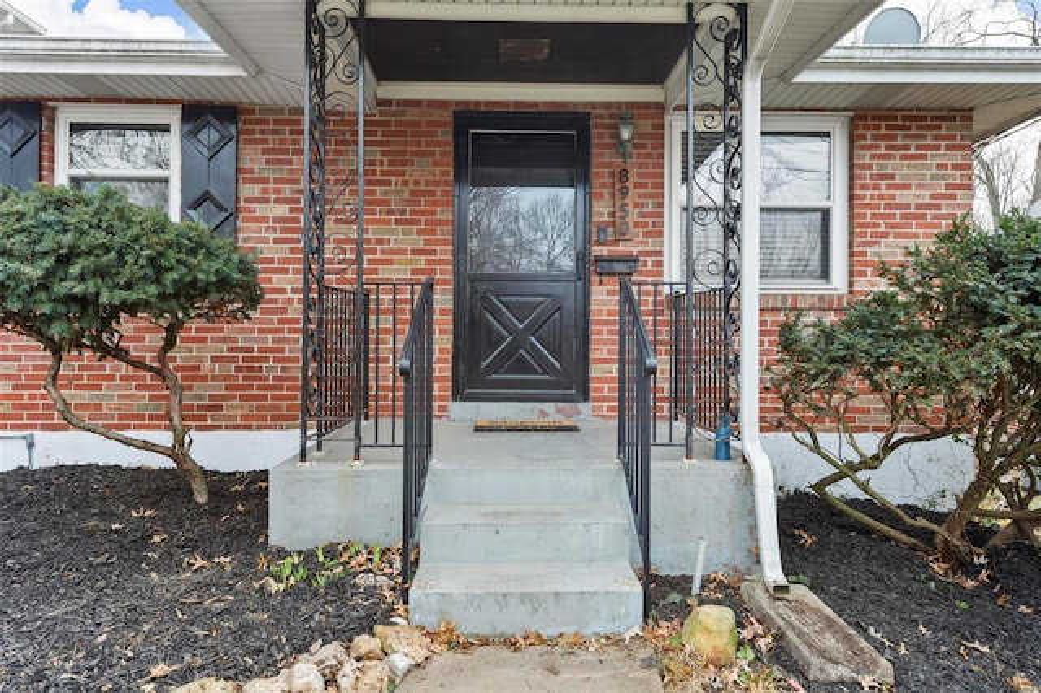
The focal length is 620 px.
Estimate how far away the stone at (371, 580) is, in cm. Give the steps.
Edge pixels: (354, 580), (392, 583)
Real size ≈ 16.3 cm
Size in pixels = √((392 − 354)² + (583 − 580)²) = 38 px
Distance from the camera = focal length × real size / size in pixels = 620 × 16.3 / 38 = 265.9 cm
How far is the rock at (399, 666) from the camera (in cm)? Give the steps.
Edge pixels: (411, 659), (392, 680)
Real size ≈ 9.8 cm
Size in pixels = √((411 − 392)² + (680 − 659)²) = 28 px
Distance from the camera = focal length × real size / size in pixels = 620 × 9.8 / 28 = 217.0 cm
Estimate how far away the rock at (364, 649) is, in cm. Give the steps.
Edge pixels: (348, 648), (382, 648)
Real size ≈ 11.8 cm
Size in pixels = 382 − 348 = 34 px
Distance from the camera = focal length × real size / size in pixels = 620 × 11.8 / 34 = 215.2 cm
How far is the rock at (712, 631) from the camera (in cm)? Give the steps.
Edge pixels: (713, 604), (713, 665)
Real size ≈ 21.9 cm
Size in pixels = 665 − 604 = 61 px
Distance from the camera = focal length × real size / size in pixels = 620 × 21.9 / 61 = 222.6 cm
